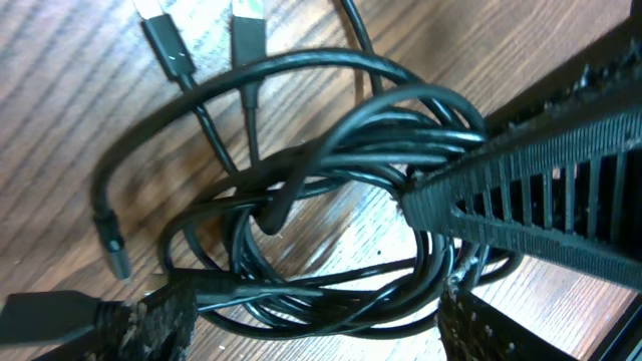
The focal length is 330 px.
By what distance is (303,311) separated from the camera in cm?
14.4

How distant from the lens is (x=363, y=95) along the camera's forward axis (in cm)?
16.4

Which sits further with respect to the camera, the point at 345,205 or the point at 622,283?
the point at 345,205

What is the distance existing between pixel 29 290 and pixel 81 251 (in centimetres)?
2.4

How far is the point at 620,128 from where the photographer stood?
68 mm

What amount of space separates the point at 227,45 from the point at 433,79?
0.352 feet

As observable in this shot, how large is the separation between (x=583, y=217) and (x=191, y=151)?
141 mm

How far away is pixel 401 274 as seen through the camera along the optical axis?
194 millimetres

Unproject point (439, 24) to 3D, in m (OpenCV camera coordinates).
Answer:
(0.062, -0.082, 0.170)

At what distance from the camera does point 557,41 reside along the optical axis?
7.83 inches

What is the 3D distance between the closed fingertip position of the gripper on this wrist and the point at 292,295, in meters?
0.047

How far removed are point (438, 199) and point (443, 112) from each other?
0.025 metres

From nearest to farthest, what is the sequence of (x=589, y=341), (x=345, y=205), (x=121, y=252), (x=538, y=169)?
(x=538, y=169)
(x=121, y=252)
(x=345, y=205)
(x=589, y=341)

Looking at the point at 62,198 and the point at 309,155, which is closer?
the point at 309,155

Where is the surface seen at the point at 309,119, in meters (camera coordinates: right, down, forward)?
(-0.006, -0.030, 0.157)

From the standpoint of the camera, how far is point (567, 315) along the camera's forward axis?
0.261 m

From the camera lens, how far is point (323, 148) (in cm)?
8.5

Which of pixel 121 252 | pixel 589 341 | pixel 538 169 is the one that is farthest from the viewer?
pixel 589 341

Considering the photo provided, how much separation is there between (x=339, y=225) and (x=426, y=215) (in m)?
0.079

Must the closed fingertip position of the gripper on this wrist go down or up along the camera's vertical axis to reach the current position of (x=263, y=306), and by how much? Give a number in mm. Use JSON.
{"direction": "down", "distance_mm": 22}

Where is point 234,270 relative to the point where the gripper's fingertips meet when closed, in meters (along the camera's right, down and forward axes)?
(-0.034, 0.001, 0.033)

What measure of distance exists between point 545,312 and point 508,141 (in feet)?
0.778

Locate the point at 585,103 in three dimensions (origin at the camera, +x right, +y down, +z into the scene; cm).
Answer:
(6.0, -1.8, 7.3)

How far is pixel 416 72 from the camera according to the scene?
0.171m

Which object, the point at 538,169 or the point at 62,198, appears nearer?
the point at 538,169

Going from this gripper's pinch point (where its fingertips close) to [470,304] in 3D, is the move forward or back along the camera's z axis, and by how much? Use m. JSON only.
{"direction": "back", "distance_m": 0.018}

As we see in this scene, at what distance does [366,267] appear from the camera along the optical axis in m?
0.184
